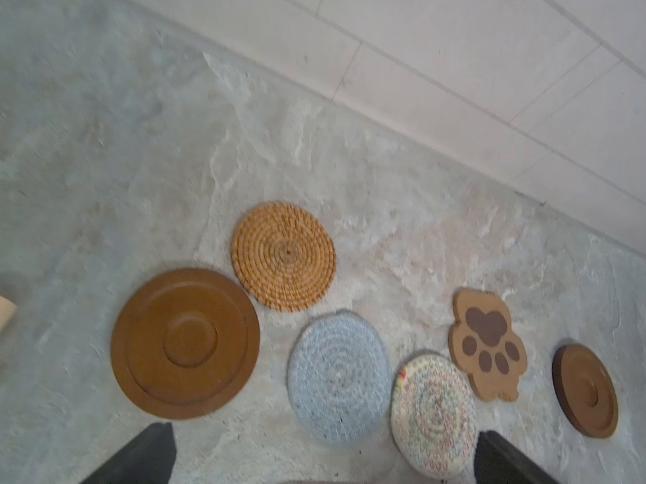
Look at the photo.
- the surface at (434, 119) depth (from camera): 48 centimeters
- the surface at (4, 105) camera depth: 28 centimeters
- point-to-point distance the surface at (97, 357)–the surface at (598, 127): 63 centimeters
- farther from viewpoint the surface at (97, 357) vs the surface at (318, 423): The surface at (318, 423)
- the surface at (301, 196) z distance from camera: 37 centimeters
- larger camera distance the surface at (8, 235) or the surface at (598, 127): The surface at (598, 127)
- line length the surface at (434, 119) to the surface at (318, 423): 40 centimeters
